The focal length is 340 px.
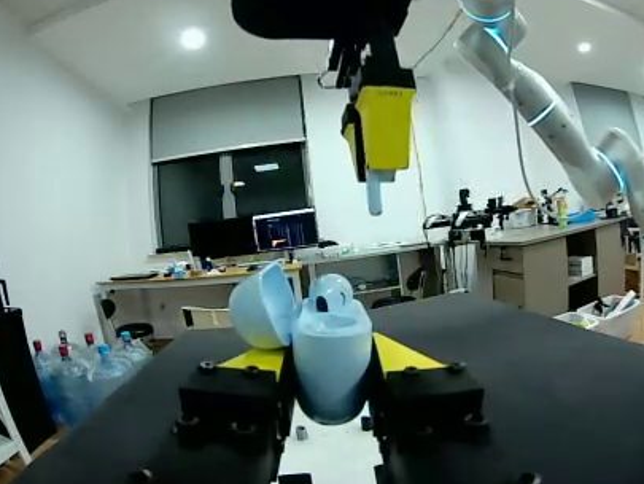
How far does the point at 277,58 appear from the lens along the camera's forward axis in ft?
8.653

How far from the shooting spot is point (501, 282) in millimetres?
1869

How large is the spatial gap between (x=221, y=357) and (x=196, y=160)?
9.804 feet

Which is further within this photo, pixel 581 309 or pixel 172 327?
pixel 172 327

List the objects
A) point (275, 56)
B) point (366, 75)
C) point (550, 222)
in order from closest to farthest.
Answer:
1. point (366, 75)
2. point (550, 222)
3. point (275, 56)

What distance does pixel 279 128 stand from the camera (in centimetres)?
307.3

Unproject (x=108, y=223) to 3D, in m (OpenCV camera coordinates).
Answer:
(-1.917, -0.121, 2.574)

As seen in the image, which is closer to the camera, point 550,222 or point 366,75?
point 366,75

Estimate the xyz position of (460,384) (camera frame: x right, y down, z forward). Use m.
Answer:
(0.035, 0.037, 0.075)

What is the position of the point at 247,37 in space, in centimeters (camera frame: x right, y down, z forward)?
(-60.2, -158.5, 222.5)

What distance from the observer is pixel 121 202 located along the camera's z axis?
9.310ft

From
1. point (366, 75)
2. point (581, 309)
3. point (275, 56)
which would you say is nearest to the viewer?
point (366, 75)

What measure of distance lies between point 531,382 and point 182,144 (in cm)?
338.8

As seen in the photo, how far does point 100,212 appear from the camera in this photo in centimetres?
246.2

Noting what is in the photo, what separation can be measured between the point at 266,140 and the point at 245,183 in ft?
1.509

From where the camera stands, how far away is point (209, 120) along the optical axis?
9.986ft

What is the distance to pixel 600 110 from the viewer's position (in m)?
3.076

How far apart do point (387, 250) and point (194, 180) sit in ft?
6.492

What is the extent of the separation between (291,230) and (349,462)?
257.6 cm

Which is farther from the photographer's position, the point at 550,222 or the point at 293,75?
the point at 293,75

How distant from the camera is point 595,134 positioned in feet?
10.080

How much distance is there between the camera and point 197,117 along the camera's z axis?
9.965 ft

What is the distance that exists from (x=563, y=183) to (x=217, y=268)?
12.218ft
